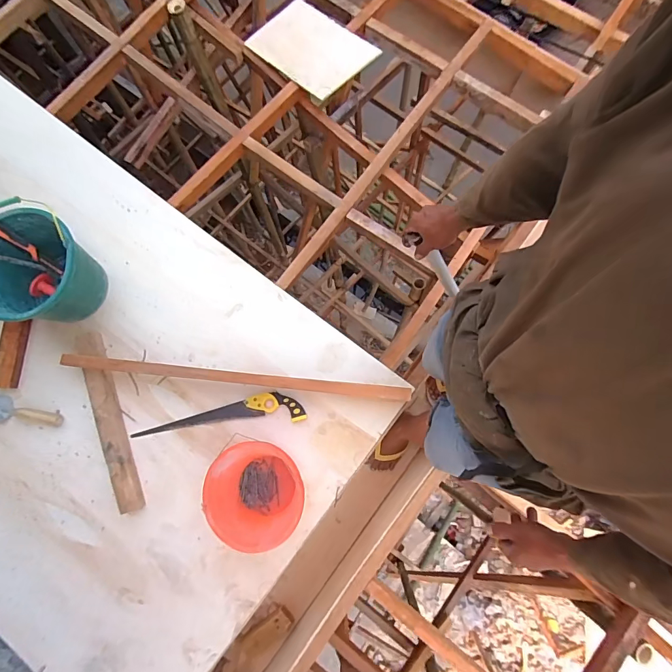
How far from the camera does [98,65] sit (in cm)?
139.9

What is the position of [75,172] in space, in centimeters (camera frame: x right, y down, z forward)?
(-91.2, -57.3, 137.0)

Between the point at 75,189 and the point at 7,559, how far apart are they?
1176 millimetres

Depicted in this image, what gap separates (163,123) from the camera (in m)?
1.72

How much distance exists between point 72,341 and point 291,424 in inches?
28.11

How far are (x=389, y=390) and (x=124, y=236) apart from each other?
99.4 cm

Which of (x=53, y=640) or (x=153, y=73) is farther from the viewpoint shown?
(x=153, y=73)

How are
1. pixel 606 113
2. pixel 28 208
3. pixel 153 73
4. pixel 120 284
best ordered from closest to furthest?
pixel 606 113 < pixel 28 208 < pixel 120 284 < pixel 153 73

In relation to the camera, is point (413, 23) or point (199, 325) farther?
point (413, 23)

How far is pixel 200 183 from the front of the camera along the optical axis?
136.7 centimetres

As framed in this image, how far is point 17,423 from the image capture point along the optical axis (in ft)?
3.81

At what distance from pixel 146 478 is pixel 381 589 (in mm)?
734

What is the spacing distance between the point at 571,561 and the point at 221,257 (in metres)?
1.17

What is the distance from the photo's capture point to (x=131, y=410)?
1164 millimetres

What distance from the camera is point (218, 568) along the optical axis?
1.07 m

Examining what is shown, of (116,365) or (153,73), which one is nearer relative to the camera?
(116,365)

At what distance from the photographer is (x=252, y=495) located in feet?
3.60

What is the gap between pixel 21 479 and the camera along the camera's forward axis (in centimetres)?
113.8

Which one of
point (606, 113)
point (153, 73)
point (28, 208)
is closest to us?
point (606, 113)

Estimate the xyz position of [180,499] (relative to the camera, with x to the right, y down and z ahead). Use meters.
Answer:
(-0.437, 0.457, 1.098)

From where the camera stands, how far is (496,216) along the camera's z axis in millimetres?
555

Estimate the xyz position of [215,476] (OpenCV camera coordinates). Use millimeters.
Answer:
(-299, 349, 971)

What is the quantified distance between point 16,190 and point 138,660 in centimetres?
149.0
